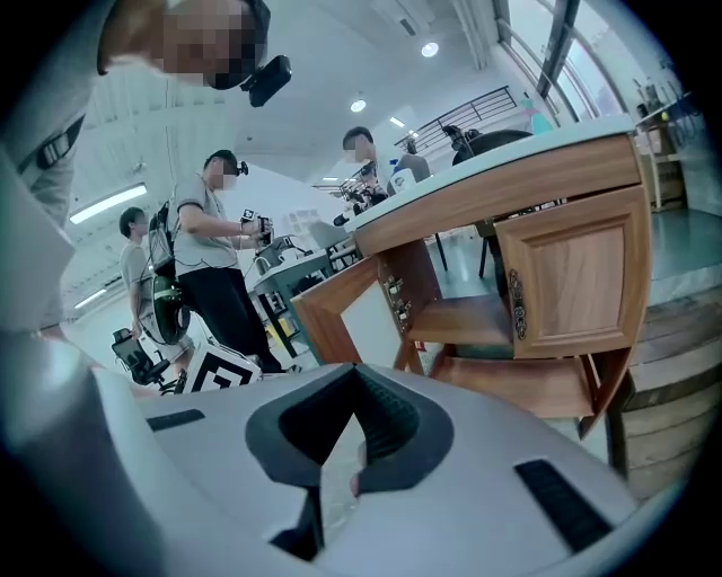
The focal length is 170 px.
Question: I need to know which is nearer the camera, the spot at (275, 239) or the spot at (313, 144).
Answer: spot at (275, 239)

Question: I need to know which is nearer the camera, the spot at (301, 150) or the spot at (270, 336).
Answer: spot at (270, 336)

Question: I need to know which is nearer the camera, the spot at (428, 321) or the spot at (486, 180).
Answer: spot at (486, 180)

Question: depth from camera for the spot at (398, 151)
Measure in metres. No need to be exact.
Answer: 0.9

Question: Determine the distance from the spot at (270, 336) to the spot at (398, 151). Measure in metres. No need to be exact.
Answer: 2.5

